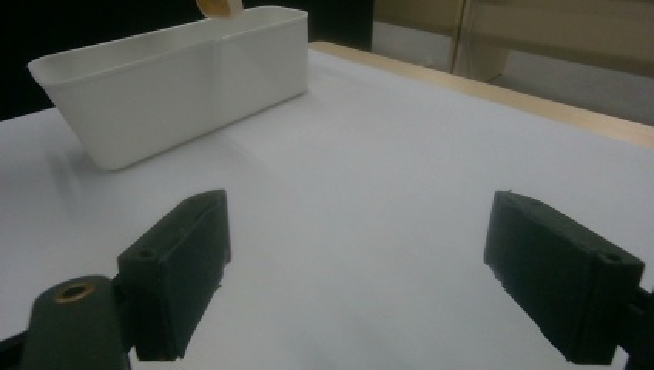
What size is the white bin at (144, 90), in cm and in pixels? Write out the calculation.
True span ~ 25.6 cm
Edges: (63, 116), (305, 60)
Span in the image = sqrt((305 - 63)**2 + (116 - 60)**2) = 248 px
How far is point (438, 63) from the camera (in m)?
2.375
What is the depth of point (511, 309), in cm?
19.7
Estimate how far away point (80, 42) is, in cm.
58.8
